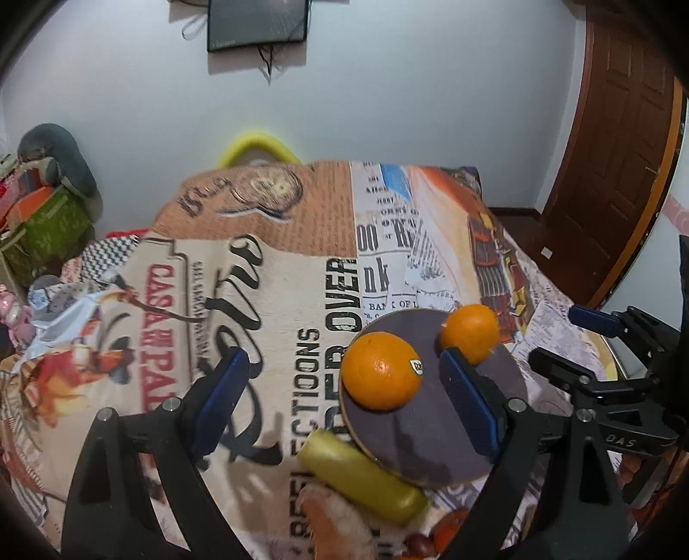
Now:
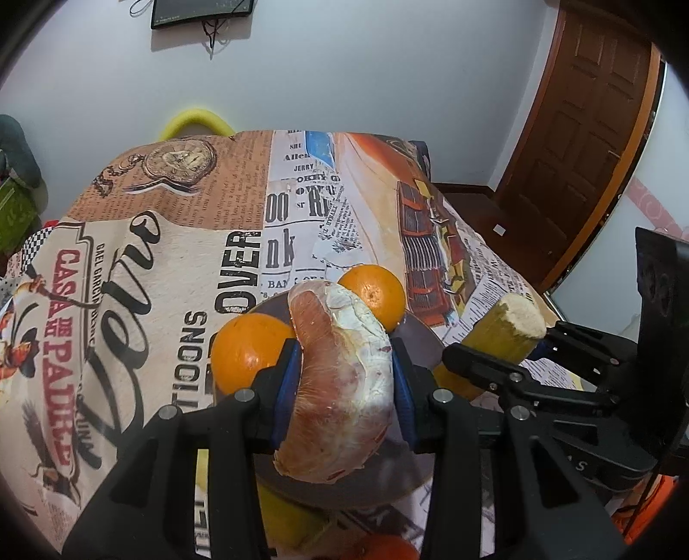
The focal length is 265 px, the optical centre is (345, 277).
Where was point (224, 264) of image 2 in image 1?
[328, 287]
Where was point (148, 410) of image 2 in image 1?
[268, 416]
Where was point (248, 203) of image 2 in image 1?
[340, 232]
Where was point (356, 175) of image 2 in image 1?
[431, 209]
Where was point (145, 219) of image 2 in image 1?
[247, 242]
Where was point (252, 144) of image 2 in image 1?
[333, 175]
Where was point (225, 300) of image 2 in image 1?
[334, 320]
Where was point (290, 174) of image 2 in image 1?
[374, 206]
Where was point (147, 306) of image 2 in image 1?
[257, 323]
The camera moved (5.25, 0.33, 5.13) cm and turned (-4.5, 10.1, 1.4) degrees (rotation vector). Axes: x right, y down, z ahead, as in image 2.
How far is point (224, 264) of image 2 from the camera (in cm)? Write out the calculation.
In image 1: (328, 287)
Lens distortion: too large to triangulate
Estimated depth ≈ 26.4 cm
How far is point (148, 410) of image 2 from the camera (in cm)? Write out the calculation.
In image 1: (268, 416)
Lens distortion: too large to triangulate
Estimated depth ≈ 14.4 cm
